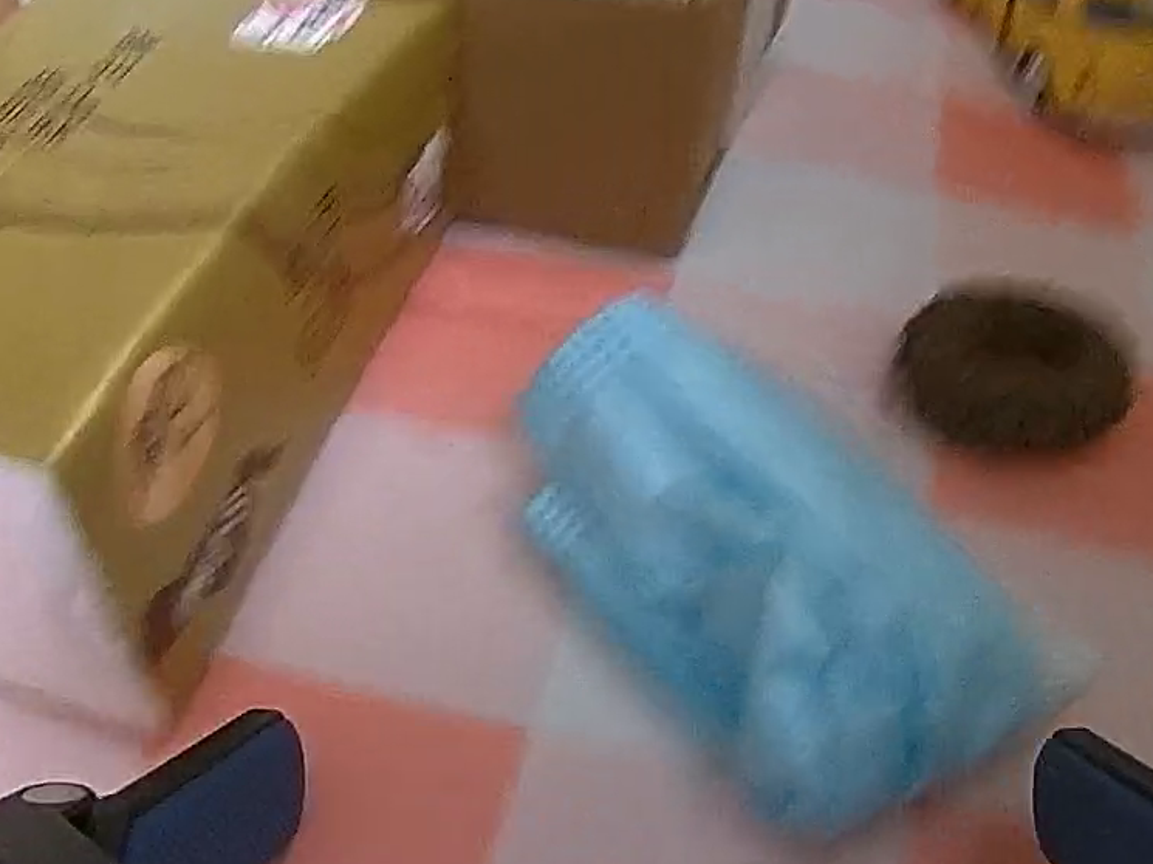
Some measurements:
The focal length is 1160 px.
[request] For moving the blue mask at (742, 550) to the cardboard box at (28, 375), state the direction in the image: up or down.
[reply] up
[request] Is the blue mask too broad to fit between fingers with a 7 centimeters opening?
[reply] no
[request] For the blue mask, the stationary target, which direction must the cardboard box at (28, 375) be moved horizontally in the image?
[reply] right
